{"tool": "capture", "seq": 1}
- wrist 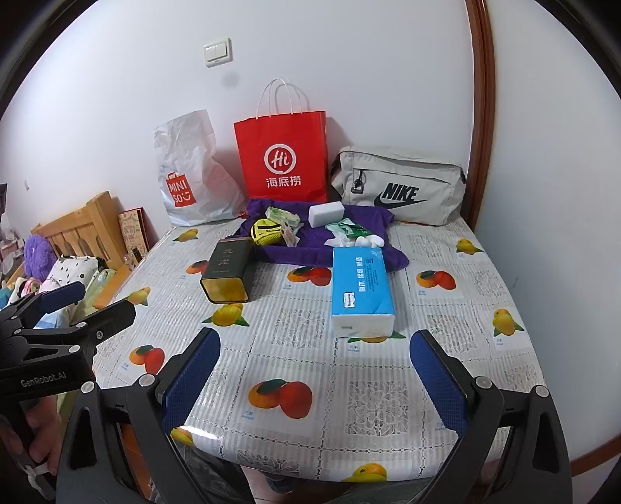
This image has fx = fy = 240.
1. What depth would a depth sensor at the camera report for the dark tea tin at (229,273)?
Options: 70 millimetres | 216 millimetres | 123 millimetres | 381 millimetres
381 millimetres
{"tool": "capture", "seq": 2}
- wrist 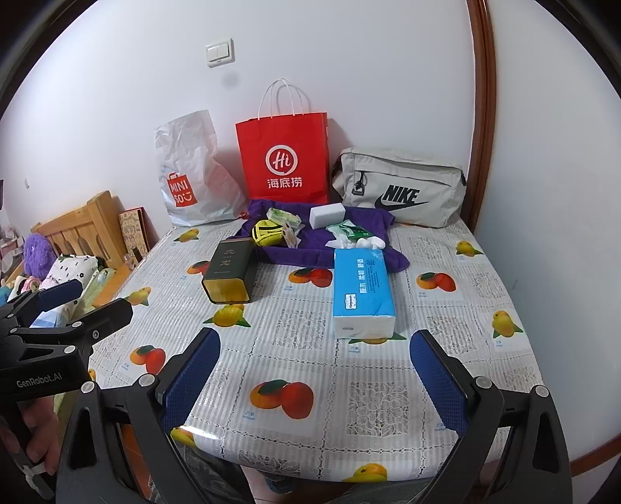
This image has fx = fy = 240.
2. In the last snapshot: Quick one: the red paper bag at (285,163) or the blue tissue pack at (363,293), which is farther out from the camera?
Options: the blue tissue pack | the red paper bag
the red paper bag
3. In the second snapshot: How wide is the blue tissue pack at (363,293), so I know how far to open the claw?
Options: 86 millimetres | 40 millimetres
86 millimetres
